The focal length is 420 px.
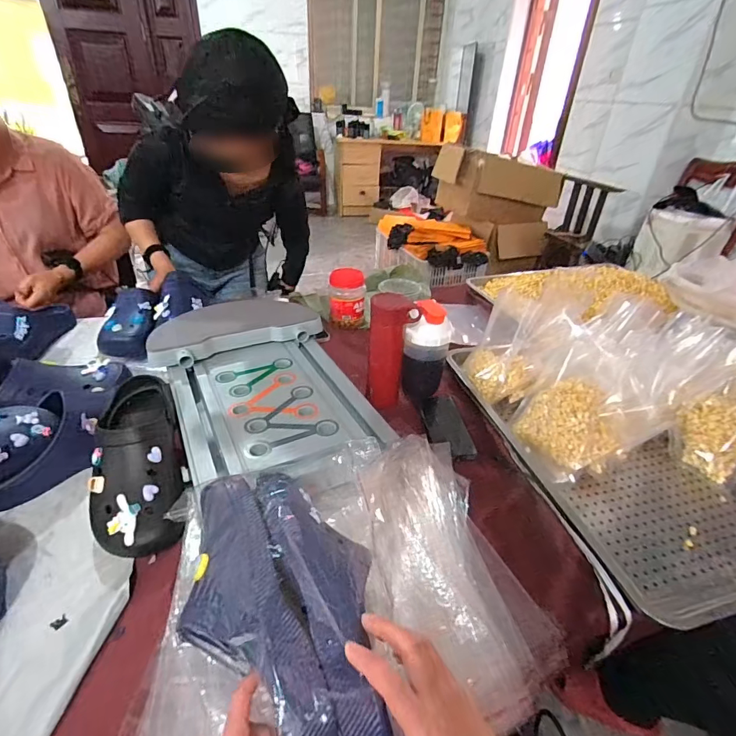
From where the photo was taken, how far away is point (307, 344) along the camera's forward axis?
905 mm

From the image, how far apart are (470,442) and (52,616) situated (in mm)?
628

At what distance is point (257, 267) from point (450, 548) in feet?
3.843

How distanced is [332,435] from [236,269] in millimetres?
903

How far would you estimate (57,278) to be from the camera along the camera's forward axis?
3.871 ft

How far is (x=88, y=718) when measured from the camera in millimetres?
402

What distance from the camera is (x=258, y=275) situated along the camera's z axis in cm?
144.9

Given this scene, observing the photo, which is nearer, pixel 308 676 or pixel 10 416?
pixel 308 676

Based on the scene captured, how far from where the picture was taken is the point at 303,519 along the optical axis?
0.453 meters

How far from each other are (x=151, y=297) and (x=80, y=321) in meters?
0.243

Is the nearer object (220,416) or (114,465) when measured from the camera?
(114,465)

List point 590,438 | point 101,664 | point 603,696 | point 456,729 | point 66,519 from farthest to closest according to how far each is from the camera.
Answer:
1. point 603,696
2. point 590,438
3. point 66,519
4. point 101,664
5. point 456,729

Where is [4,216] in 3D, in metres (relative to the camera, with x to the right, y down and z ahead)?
(-0.981, -0.408, 1.133)

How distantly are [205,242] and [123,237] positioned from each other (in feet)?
1.063

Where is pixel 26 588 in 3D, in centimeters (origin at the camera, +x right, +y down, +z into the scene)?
(-41.4, 26.8, 50.8)

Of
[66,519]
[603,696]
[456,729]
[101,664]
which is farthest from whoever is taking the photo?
[603,696]

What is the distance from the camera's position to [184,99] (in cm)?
77.9

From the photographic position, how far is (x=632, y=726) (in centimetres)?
100.2

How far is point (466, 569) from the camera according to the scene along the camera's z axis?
0.532 meters

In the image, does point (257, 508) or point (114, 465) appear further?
point (114, 465)

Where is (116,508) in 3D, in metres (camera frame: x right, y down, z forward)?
(-0.323, 0.180, 0.539)

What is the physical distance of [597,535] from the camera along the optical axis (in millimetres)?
613

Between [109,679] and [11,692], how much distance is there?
3.63 inches
